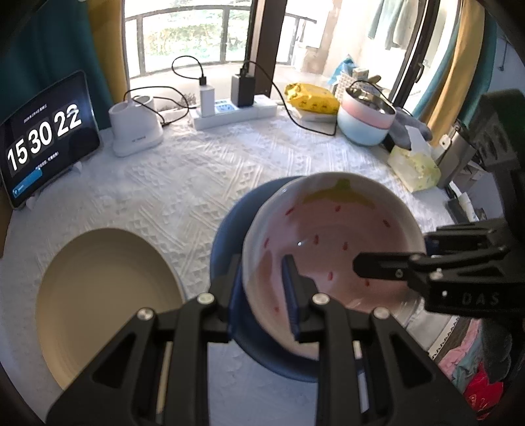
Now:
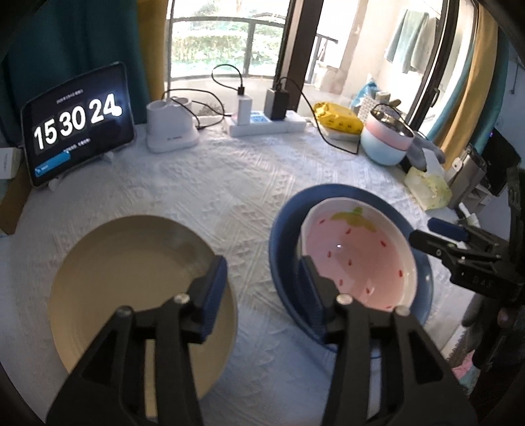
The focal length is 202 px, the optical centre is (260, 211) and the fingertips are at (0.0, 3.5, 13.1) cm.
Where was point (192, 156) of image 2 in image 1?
[155, 156]
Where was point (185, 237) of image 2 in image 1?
[143, 247]
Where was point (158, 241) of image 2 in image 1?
[123, 252]
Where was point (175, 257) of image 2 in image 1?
[137, 267]
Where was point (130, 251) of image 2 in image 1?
[99, 264]
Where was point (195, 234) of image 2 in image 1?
[149, 244]
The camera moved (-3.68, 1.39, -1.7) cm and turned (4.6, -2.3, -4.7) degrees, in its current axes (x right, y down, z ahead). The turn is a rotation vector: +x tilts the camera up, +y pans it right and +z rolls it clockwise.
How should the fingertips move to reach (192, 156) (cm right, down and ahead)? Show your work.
Same point in image 1: (155, 156)
Lens distortion: too large to triangulate
Depth by eye ≈ 32.4 cm
Right of the camera ≈ -11.8 cm
Down from the camera ≈ -9.5 cm
From the fingertips = (right, down, depth) − fingertips = (-11.8, -9.5, 32.4) − (0.0, 3.5, 13.1) = (-11.8, -13.0, 19.3) cm
Would closing now pinch that exact spot? no
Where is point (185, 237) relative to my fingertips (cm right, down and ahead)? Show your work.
Same point in image 1: (143, 247)
Lens distortion: too large to triangulate
Depth by eye ≈ 18.7 cm
Right of the camera ≈ -7.4 cm
Down from the camera ≈ 2.5 cm
From the fingertips = (right, down, depth) − fingertips = (-7.4, 2.5, 18.7) − (0.0, 3.5, 13.1) = (-7.4, -1.0, 5.6) cm
Would closing now pinch that exact spot? no
